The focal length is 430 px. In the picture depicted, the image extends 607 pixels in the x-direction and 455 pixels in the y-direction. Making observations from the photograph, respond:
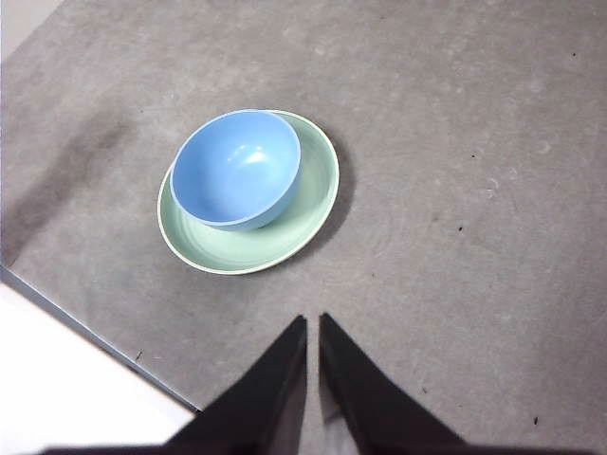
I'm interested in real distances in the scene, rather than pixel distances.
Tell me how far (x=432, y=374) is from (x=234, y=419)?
312 mm

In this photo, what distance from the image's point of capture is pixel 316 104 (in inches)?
20.05

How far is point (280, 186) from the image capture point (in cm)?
44.6

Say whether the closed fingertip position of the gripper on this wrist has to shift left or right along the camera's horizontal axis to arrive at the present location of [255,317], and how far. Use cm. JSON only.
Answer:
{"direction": "left", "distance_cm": 5.4}

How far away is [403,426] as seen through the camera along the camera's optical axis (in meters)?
0.070

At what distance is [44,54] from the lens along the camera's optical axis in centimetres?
69.0

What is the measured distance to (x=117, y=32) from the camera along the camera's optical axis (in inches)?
26.37

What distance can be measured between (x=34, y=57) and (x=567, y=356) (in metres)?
0.829

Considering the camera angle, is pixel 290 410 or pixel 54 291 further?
pixel 54 291

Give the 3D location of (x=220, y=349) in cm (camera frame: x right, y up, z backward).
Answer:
(-8.5, -11.5, -40.1)

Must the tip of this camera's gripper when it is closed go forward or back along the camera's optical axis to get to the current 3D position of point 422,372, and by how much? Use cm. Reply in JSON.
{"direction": "forward", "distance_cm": 22.9}

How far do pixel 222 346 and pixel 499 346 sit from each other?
242 mm

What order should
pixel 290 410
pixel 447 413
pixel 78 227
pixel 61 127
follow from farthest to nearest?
pixel 61 127
pixel 78 227
pixel 447 413
pixel 290 410

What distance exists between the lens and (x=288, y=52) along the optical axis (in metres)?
0.561

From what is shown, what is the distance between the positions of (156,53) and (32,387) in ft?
1.508

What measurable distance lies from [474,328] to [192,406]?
0.842 feet

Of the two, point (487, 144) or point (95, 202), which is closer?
point (487, 144)

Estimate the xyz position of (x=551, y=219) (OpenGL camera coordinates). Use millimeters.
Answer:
(215, 6, -384)

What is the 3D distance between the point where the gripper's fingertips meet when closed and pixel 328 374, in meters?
0.026

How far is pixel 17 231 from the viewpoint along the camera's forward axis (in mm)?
527

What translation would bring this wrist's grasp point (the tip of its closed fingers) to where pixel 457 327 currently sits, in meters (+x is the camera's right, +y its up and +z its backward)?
(0.122, -0.056, -0.238)

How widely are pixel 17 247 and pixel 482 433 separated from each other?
0.534 metres

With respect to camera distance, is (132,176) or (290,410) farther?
(132,176)

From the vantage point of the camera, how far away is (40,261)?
0.498 m

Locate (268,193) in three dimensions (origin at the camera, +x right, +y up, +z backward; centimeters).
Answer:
(-4.5, 3.4, -45.1)

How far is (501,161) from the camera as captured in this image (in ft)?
1.378

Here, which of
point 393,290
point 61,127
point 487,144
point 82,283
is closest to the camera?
point 393,290
